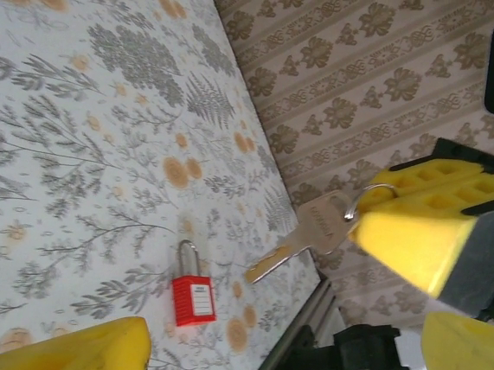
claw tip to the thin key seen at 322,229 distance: 0.053 meters
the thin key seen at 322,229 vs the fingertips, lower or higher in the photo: higher
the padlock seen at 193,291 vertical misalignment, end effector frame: 0.142 meters down
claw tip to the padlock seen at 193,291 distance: 0.249 meters
